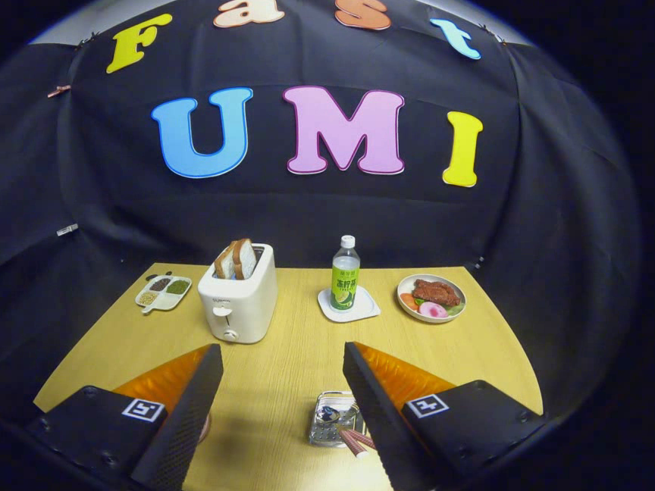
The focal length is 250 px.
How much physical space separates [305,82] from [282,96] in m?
0.09

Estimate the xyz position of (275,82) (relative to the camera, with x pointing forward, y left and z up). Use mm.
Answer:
(575, 125, 556)

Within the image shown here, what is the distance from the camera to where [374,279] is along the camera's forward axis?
781mm

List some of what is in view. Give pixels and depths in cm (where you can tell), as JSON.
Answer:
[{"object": "bottle", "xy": [345, 275], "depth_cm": 55.3}, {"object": "divided snack tray", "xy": [162, 290], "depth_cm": 65.0}, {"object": "wooden table", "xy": [286, 333], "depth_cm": 54.5}, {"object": "wire cutlery holder", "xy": [333, 419]}, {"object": "toaster", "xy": [238, 296], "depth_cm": 43.9}]

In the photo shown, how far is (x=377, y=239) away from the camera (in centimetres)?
81.2

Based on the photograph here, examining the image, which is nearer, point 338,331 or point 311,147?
point 338,331

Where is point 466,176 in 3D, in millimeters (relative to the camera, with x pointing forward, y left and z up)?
(716, -479, 261)

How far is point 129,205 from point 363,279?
90.4cm

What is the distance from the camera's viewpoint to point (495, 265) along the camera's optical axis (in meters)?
0.83

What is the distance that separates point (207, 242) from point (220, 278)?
37.0cm

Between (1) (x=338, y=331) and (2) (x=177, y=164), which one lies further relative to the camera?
(2) (x=177, y=164)

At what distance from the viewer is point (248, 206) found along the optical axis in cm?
74.5

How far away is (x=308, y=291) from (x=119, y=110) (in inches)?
40.07

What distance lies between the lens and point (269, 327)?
56.3 cm

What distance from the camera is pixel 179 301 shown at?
0.63 m

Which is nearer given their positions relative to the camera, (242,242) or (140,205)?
(242,242)

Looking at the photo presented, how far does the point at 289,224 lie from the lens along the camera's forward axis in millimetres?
779

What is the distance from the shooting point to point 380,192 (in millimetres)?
738
